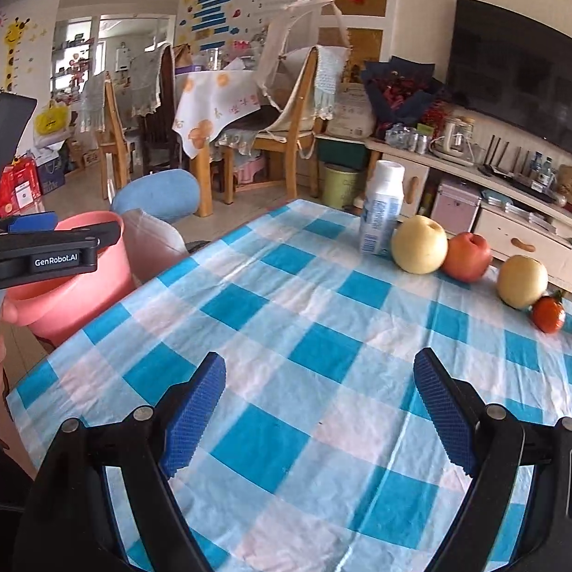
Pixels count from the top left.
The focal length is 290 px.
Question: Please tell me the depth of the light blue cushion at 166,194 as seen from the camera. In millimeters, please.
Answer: approx. 615 mm

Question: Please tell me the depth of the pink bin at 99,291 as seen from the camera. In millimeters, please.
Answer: approx. 260 mm

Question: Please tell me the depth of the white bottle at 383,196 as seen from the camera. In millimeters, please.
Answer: approx. 362 mm

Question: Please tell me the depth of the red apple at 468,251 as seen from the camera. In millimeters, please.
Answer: approx. 358 mm

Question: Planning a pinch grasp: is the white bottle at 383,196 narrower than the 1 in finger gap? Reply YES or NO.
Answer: NO

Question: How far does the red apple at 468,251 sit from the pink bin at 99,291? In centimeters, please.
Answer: approx. 47.9 cm

